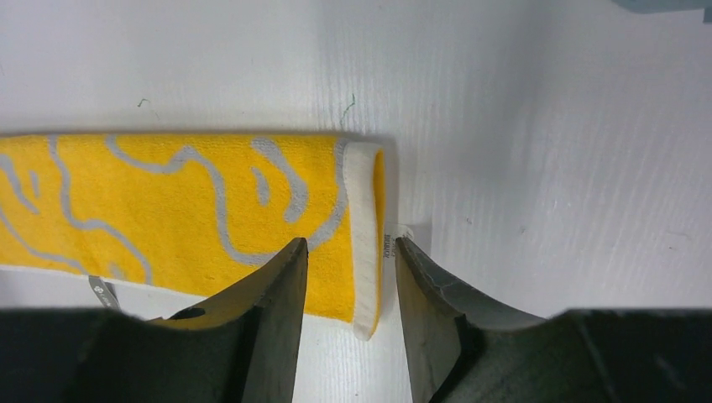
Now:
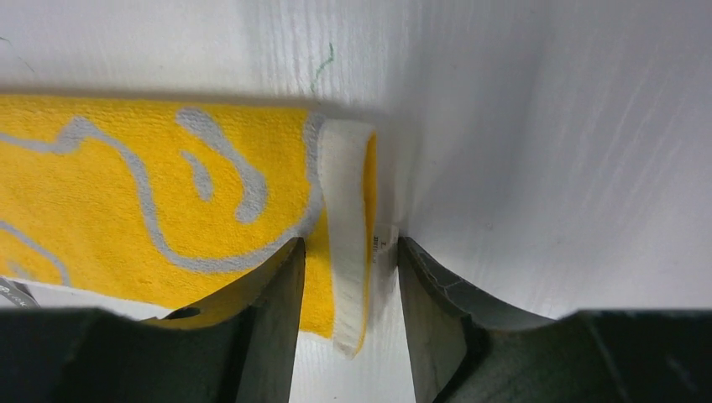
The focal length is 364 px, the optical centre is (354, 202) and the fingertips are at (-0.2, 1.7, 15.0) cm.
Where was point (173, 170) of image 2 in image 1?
[243, 182]
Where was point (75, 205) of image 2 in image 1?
[169, 213]
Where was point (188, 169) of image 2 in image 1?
[254, 181]
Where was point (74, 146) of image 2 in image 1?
[179, 167]
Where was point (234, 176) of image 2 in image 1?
[285, 185]
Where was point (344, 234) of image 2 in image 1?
[361, 224]
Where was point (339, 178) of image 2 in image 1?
[357, 180]
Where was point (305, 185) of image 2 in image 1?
[334, 189]
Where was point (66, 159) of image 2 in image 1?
[171, 177]
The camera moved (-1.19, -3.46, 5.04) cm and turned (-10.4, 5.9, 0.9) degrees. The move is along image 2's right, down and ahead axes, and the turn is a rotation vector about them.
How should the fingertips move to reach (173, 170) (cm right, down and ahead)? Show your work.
Match in image 1: (243, 182)
Lens distortion: small
With the camera's turn undone = (243, 182) rotated by (10.4, -5.9, -0.9) degrees = (196, 114)
Parallax in y = 114 - 170 = -56 px
Pixels from centre = 114 - 202 = -88 px
Depth = (focal length * move down - pixels from centre * move ahead) / parallax = (364 * (-3.46) - (-88) * 5.04) / (-56) = (-1259.44 - (-443.52)) / (-56) = -815.92 / (-56) = 14.6 cm
Right of the camera = (x - centre x) * depth / focal length = (173 - 354) * 14.6 / 364 = -7.3 cm
Down from the camera = (y - centre y) * depth / focal length = (170 - 202) * 14.6 / 364 = -1.3 cm
From the fingertips = (right, down, depth) - fingertips = (-7.3, -1.3, 14.6) - (-0.2, 1.7, 15.0) = (-7.1, -3.0, -0.4) cm
Between the fingers? no
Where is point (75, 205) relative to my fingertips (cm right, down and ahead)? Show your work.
Match in image 1: (169, 213)
Lens distortion: small
With the camera's turn undone = (169, 213) rotated by (10.4, -5.9, -0.9) degrees = (116, 149)
Parallax in y = 149 - 205 = -56 px
Pixels from centre = 149 - 202 = -53 px
Depth = (focal length * move down - pixels from centre * move ahead) / parallax = (364 * (-3.46) - (-53) * 5.04) / (-56) = (-1259.44 - (-267.12)) / (-56) = -992.32 / (-56) = 17.7 cm
Right of the camera = (x - centre x) * depth / focal length = (75 - 354) * 17.7 / 364 = -13.6 cm
Down from the camera = (y - centre y) * depth / focal length = (205 - 202) * 17.7 / 364 = 0.1 cm
From the fingertips = (right, down, depth) - fingertips = (-13.6, 0.1, 17.7) - (-0.2, 1.7, 15.0) = (-13.4, -1.6, 2.7) cm
Between the fingers? no
